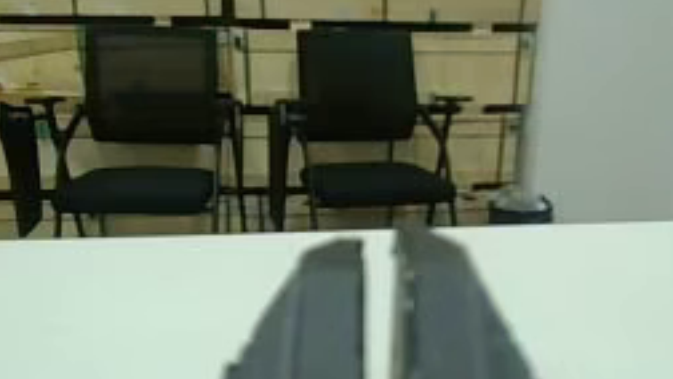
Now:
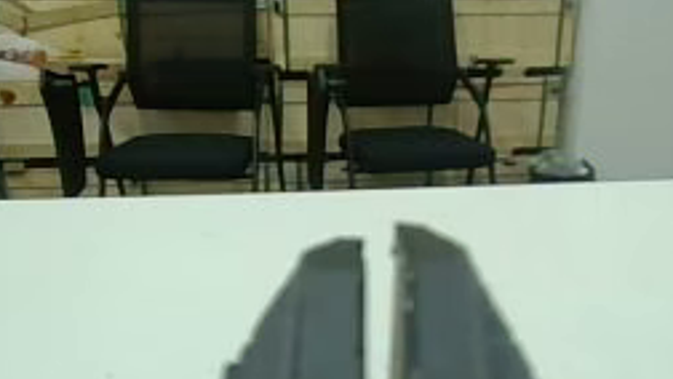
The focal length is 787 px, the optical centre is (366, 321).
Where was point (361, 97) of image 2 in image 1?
[322, 132]
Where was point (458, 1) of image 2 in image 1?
[417, 39]
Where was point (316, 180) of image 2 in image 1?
[277, 213]
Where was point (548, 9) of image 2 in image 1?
[505, 48]
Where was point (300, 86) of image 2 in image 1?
[261, 121]
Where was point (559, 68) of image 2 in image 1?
[517, 105]
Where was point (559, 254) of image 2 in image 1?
[523, 301]
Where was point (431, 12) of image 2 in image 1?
[390, 49]
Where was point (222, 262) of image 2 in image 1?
[180, 311]
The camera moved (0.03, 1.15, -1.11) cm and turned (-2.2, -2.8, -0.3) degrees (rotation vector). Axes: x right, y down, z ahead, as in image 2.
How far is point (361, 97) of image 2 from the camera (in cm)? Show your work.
In image 1: (322, 132)
Lens distortion: small
With the camera's turn undone = (322, 132) rotated by (2.2, 2.8, 0.3) degrees = (361, 100)
Disparity in y = 100 − 97 = 3 px, too small to triangulate
Depth ≈ 248.9 cm
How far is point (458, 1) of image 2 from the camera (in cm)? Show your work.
In image 1: (417, 39)
Lens distortion: small
With the camera's turn undone = (417, 39) rotated by (2.2, 2.8, 0.3) degrees = (458, 3)
Disparity in y = 3 − 1 = 2 px, too small to triangulate
Depth ≈ 262.2 cm
